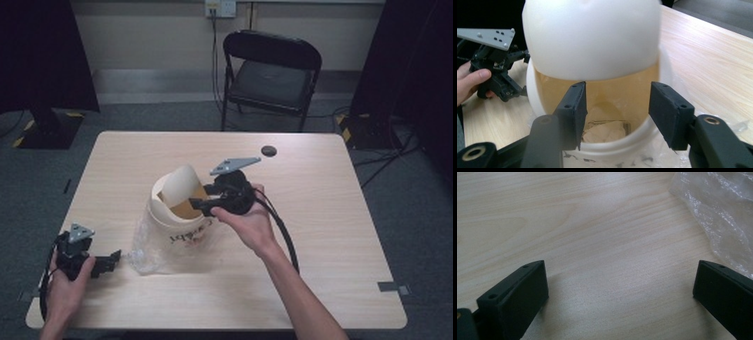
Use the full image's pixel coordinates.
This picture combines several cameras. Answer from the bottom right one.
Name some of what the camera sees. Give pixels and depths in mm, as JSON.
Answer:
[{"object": "table", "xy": [596, 224], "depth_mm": 137}]

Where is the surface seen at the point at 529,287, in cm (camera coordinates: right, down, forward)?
(-3.7, 1.5, 7.3)

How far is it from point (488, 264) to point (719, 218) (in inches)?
7.83

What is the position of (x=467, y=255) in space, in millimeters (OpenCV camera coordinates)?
(-110, -1, 120)

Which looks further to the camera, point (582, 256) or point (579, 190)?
point (579, 190)

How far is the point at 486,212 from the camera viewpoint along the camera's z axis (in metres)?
0.139

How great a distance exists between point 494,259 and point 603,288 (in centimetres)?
8.9

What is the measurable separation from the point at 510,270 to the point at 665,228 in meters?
0.134

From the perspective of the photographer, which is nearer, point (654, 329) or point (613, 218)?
point (654, 329)

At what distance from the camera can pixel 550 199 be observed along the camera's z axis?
0.149 meters

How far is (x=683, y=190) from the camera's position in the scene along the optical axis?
150 millimetres

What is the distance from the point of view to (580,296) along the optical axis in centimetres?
10.8

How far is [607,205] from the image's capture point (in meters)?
0.147

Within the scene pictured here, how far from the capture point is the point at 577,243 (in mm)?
128

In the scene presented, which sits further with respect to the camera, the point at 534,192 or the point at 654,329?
the point at 534,192

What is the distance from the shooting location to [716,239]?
0.129 metres

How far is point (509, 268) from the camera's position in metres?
0.116

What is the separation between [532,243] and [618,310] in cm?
8.7
